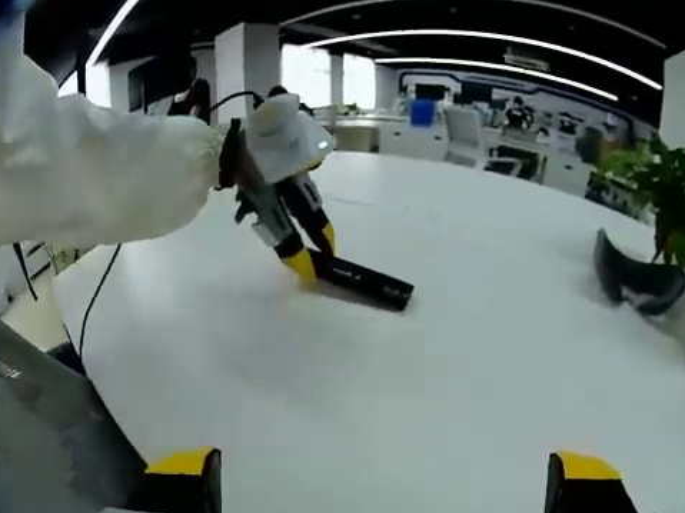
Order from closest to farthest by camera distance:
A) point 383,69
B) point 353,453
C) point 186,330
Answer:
point 353,453 < point 186,330 < point 383,69

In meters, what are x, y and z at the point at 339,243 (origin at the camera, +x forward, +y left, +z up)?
(0.472, 0.005, 0.020)

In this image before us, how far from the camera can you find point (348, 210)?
0.601m

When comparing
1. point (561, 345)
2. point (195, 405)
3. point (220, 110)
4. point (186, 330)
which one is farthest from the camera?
point (220, 110)

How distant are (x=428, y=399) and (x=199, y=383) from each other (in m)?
0.210

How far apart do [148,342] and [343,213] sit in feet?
1.363

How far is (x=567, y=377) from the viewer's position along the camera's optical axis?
21.3 cm

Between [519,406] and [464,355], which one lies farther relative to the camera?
[464,355]

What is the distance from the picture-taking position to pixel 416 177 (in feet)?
2.731

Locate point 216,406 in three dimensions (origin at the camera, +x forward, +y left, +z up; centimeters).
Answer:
(22.3, 11.4, -12.4)

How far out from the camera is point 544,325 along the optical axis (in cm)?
28.1

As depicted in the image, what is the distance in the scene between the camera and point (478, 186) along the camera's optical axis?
779 millimetres

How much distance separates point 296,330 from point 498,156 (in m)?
2.596

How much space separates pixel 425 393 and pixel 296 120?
256 millimetres

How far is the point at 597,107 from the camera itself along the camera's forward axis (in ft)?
11.203

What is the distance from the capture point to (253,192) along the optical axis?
29.3 cm

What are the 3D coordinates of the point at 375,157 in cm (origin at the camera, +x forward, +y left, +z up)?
(111.4, -11.6, 38.2)

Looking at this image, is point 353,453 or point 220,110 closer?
point 353,453

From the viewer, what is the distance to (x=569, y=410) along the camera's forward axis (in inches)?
7.16

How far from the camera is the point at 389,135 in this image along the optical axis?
2637 mm

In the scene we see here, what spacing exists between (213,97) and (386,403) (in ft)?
13.001

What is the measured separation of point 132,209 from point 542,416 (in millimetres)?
402

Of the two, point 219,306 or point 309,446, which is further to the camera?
point 219,306
